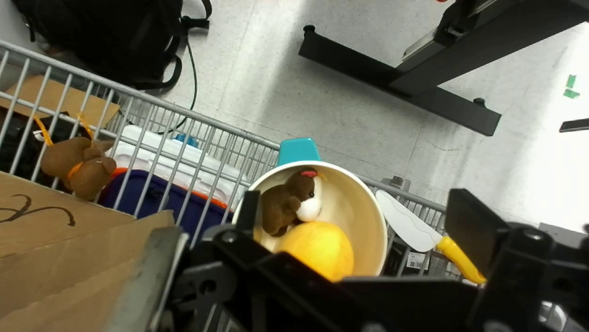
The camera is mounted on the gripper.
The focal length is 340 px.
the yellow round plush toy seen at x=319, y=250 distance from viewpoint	269 mm.
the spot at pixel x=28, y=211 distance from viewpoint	248 mm.
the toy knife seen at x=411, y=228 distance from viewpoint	329 mm.
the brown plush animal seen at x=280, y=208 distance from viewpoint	280 mm.
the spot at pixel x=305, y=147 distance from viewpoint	270 mm.
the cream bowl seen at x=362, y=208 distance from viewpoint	283 mm.
